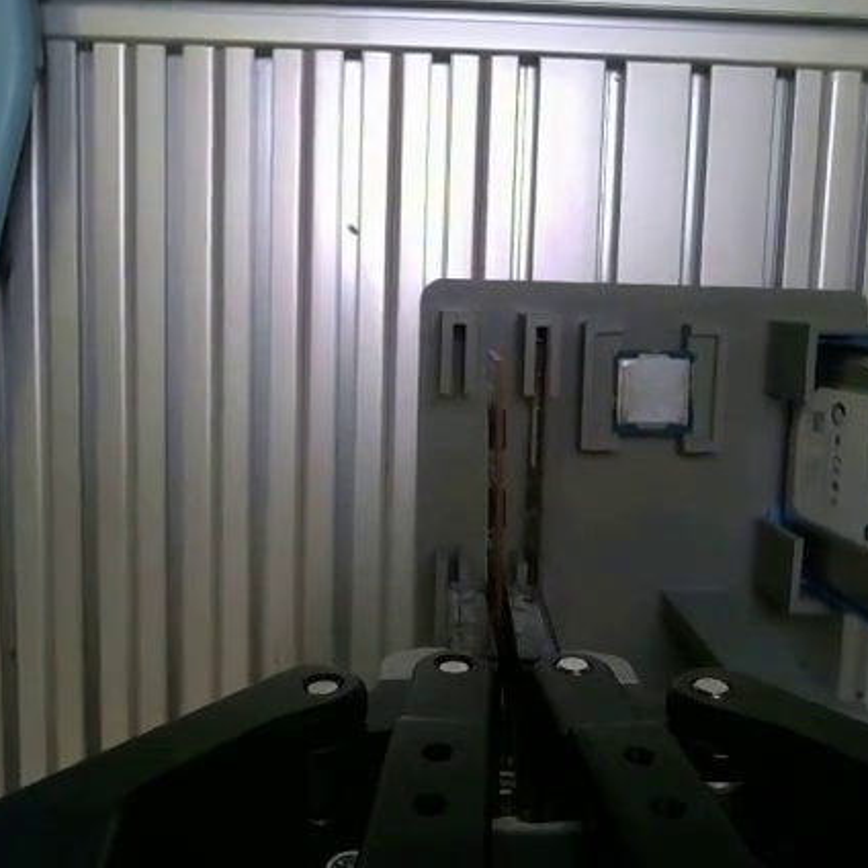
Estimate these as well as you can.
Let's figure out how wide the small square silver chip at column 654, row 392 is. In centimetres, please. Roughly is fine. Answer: That'd be about 3 cm.
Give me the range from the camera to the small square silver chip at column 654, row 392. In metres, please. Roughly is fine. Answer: I'd estimate 0.36 m.
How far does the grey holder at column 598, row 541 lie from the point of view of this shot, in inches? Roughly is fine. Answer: Maybe 15 in.
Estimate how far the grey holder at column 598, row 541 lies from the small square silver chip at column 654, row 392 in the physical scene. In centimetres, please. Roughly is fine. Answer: My estimate is 7 cm.
